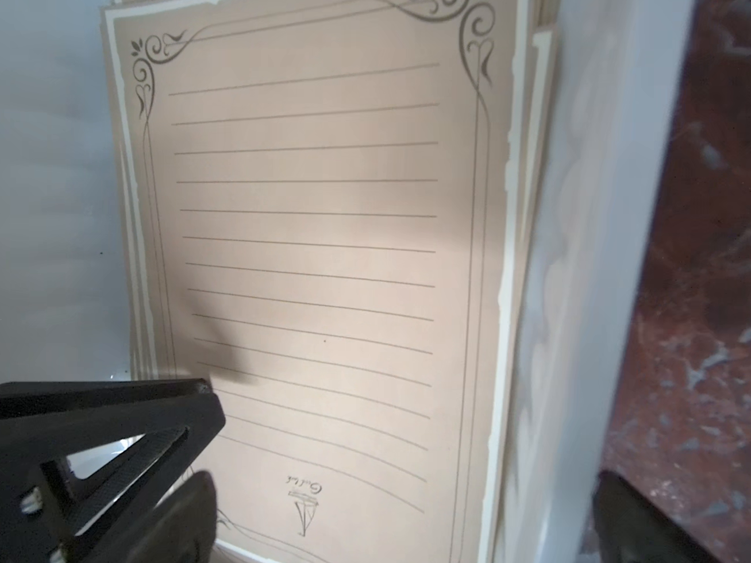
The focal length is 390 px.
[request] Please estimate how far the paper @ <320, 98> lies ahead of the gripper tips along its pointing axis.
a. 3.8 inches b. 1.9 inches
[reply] a.
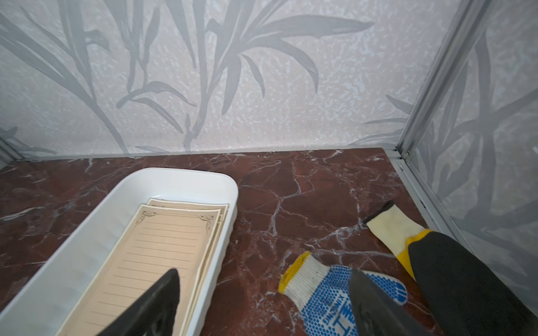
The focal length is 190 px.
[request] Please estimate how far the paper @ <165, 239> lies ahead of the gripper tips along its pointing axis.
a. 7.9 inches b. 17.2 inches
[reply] a.
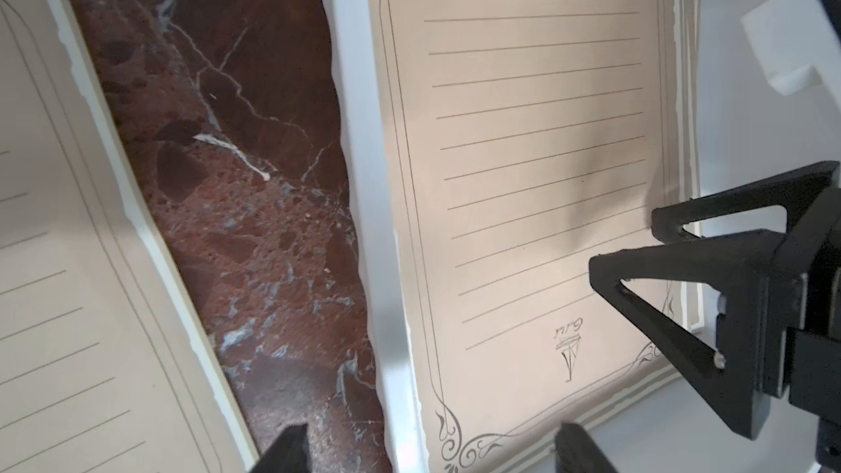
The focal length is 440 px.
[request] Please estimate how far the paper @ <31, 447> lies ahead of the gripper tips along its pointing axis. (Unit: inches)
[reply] 1.0 inches
